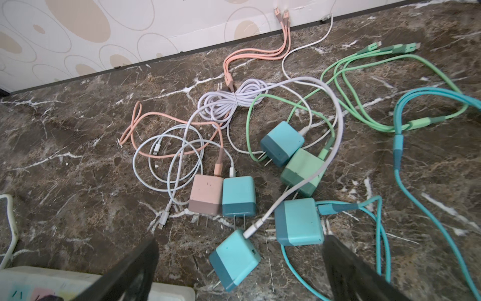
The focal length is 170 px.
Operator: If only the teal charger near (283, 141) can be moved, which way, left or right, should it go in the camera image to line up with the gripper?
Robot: left
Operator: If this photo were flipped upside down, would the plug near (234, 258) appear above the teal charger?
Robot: yes
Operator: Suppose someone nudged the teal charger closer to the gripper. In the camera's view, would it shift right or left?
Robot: left
